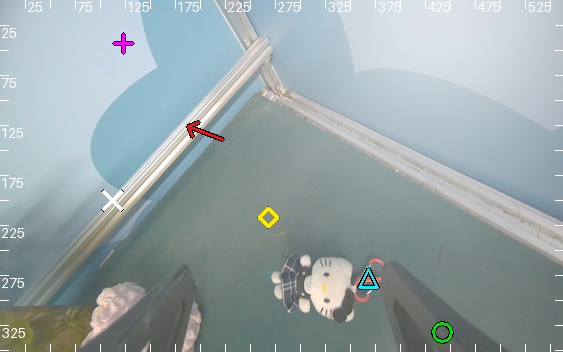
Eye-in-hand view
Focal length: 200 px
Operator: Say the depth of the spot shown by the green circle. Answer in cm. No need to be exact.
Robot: around 5 centimetres
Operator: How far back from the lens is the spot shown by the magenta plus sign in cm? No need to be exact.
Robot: around 32 centimetres
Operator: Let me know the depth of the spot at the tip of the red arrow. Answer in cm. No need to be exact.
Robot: around 42 centimetres
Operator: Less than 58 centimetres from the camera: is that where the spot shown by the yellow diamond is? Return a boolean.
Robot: true
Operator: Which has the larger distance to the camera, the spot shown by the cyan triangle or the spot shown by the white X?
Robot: the spot shown by the white X
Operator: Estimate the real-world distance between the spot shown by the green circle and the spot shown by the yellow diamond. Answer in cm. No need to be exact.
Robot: around 31 centimetres
